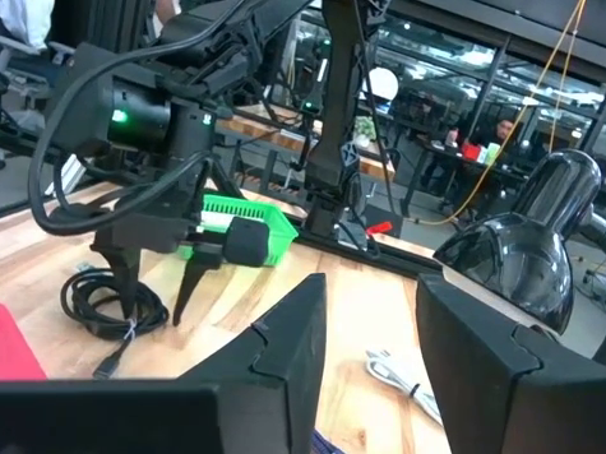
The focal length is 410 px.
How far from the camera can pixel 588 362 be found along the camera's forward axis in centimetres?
5.7

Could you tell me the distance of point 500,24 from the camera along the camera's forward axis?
3.997 meters

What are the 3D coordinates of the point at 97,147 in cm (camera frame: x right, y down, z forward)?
(-14.7, -5.7, 31.1)

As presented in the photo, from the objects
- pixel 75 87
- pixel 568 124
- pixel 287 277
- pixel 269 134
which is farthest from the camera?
pixel 568 124

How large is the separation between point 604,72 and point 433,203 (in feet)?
6.962

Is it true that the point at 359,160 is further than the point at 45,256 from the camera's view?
Yes

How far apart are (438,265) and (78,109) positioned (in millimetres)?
598

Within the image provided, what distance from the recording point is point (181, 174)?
13.12 inches

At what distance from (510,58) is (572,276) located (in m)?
4.555

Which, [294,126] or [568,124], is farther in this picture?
[568,124]

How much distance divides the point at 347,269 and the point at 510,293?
1.120 ft

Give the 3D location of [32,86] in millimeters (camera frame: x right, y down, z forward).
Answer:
(-1976, -1036, 3198)

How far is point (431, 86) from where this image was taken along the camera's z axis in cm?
427.4

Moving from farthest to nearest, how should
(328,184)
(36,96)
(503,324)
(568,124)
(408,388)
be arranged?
(568,124)
(36,96)
(328,184)
(408,388)
(503,324)

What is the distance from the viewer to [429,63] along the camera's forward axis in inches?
167.31

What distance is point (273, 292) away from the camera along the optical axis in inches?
20.72

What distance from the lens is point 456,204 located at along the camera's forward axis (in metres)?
4.338

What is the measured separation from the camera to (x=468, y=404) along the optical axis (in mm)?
71

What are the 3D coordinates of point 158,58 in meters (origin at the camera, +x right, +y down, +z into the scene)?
(-0.115, -0.136, 0.341)

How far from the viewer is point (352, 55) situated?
1.768 feet

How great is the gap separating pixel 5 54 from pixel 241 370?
3917 millimetres

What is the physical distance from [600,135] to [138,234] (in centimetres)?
503.1

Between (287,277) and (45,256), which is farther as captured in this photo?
(287,277)
